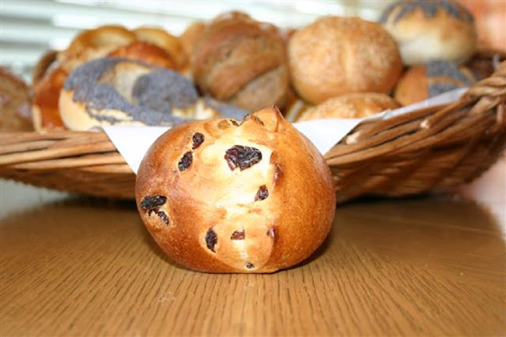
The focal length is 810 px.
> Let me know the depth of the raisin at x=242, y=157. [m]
That's 0.365m.
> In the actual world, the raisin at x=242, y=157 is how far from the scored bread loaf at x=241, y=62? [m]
My estimate is 0.228m.
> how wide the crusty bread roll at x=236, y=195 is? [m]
Something like 0.091m.
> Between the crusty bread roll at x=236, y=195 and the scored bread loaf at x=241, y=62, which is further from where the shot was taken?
The scored bread loaf is further.
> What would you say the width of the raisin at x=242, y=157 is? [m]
I'd estimate 0.011m.
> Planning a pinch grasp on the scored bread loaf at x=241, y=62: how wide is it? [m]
Something like 0.077m.
